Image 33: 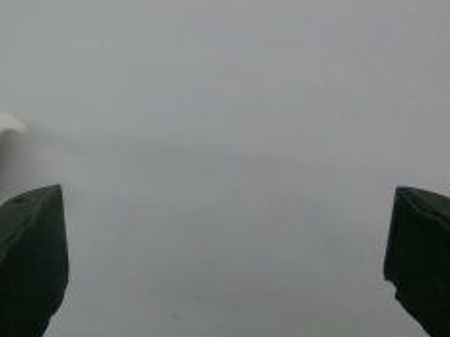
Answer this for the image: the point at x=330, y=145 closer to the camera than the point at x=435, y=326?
no
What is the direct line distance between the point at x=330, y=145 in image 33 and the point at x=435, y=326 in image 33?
10.9 cm
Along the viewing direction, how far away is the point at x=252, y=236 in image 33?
15.4 cm
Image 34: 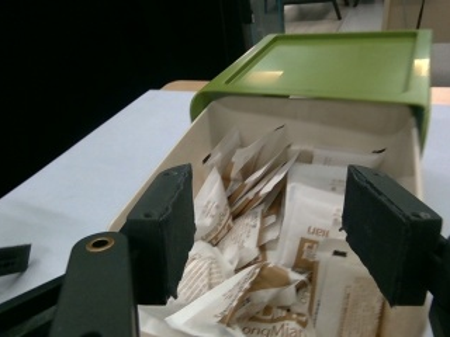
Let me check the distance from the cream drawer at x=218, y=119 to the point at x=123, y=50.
98.0 cm
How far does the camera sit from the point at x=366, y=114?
18.3 cm
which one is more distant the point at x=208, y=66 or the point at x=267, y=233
the point at x=208, y=66
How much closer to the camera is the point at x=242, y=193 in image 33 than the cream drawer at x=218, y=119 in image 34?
5.8 cm
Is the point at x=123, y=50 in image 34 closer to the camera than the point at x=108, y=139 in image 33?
no
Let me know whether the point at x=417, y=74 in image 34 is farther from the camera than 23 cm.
no
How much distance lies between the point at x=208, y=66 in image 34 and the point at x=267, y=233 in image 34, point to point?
126.8 cm
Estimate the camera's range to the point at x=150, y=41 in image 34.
114.7 cm
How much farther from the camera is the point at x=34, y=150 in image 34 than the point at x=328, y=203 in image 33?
71.9 cm
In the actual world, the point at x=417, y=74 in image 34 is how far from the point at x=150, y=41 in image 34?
113.0 cm
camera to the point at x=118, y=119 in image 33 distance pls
18.0 cm
